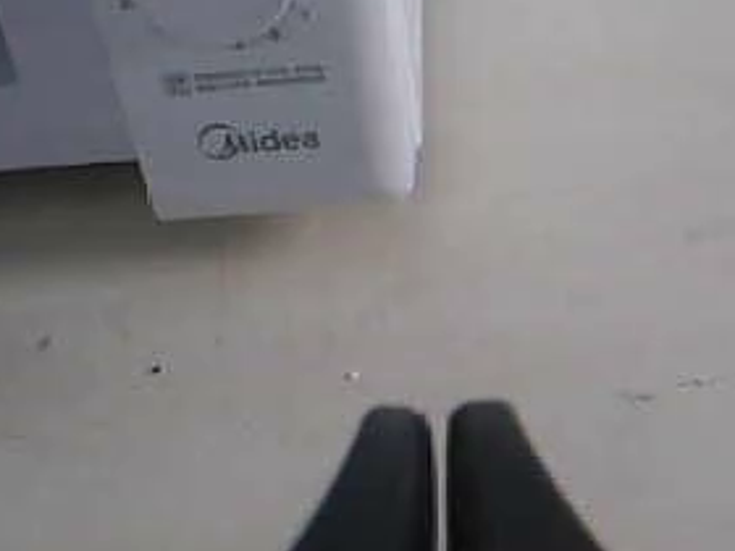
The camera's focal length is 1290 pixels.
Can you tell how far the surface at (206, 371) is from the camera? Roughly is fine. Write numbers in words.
Three hundred eighty-one millimetres.
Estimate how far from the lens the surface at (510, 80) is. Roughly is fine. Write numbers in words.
Four hundred seventy-two millimetres.
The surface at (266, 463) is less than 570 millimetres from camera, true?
Yes.
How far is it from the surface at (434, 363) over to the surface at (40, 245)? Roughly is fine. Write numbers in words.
One hundred forty-six millimetres.
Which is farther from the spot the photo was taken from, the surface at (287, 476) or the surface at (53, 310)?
The surface at (53, 310).
